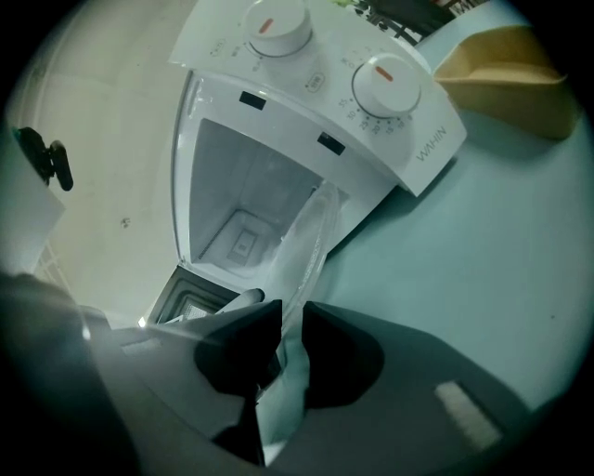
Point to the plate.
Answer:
[306, 242]

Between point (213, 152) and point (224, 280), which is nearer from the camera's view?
point (213, 152)

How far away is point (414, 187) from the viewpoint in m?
0.093

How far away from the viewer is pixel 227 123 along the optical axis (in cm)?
10.1

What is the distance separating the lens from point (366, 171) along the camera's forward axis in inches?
4.68

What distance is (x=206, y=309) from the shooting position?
9.65 inches

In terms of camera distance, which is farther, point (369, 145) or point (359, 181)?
point (359, 181)

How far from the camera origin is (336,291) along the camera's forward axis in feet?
0.550

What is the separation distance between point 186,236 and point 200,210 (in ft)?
0.165

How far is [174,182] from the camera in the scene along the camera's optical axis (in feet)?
0.460

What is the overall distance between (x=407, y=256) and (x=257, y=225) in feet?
1.393

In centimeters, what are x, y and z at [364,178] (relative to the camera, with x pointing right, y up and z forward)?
(6.7, 5.4, 12.4)

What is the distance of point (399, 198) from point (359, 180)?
5.4 cm

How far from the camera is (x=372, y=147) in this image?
0.081 meters

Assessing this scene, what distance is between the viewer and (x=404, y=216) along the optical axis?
4.73 inches

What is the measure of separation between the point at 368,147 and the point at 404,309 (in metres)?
0.121

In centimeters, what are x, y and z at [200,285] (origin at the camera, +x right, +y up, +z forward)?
(-19.7, -10.7, 25.3)

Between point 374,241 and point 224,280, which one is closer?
point 374,241
